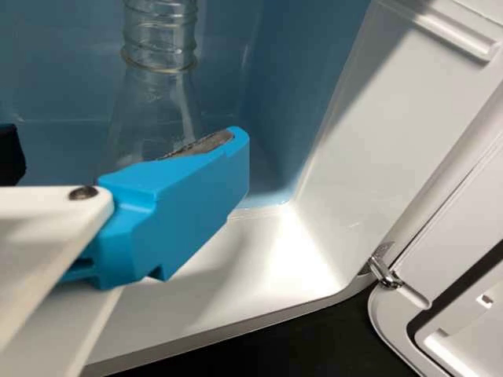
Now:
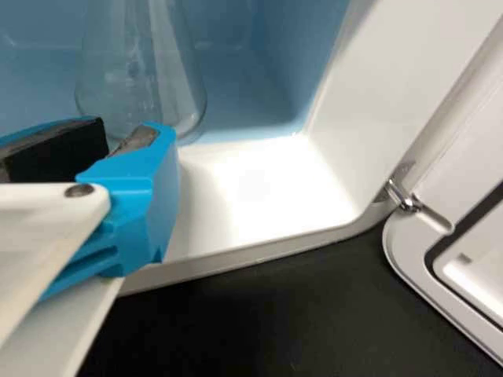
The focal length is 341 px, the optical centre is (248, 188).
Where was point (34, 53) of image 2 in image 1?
[41, 125]
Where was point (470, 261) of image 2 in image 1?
[447, 335]
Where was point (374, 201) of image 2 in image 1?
[359, 273]
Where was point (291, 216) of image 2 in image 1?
[282, 287]
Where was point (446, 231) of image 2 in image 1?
[424, 306]
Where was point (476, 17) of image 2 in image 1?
[440, 134]
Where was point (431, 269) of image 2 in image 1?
[413, 340]
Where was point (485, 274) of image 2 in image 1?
[461, 347]
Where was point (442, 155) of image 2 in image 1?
[417, 240]
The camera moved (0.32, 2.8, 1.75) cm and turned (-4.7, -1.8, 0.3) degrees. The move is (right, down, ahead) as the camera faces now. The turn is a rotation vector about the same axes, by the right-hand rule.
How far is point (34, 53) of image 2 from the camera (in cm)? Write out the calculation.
Match in image 1: (41, 125)
Lens distortion: small
Corrected for the turn = (41, 125) rotated by (4.7, 1.8, -0.3) degrees = (51, 98)
Disparity in y = 98 - 53 = 45 px
Pixels from centre = 98 - 188 = -90 px
Depth = (focal length * move down - pixels from centre * move ahead) / disparity = (341 * 2.8 - (-90) * 1.75) / 45 = (954.8 - (-157.5)) / 45 = 1112.3 / 45 = 24.7 cm
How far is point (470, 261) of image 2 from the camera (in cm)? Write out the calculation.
Match in image 1: (447, 335)
Lens distortion: small
Corrected for the turn = (447, 335) rotated by (4.7, 1.8, -0.3) degrees = (456, 304)
Disparity in y = 304 - 261 = 43 px
Pixels from centre = 304 - 188 = 116 px
Depth = (focal length * move down - pixels from centre * move ahead) / disparity = (341 * 2.8 - 116 * 1.75) / 43 = (954.8 - 203) / 43 = 751.8 / 43 = 17.5 cm
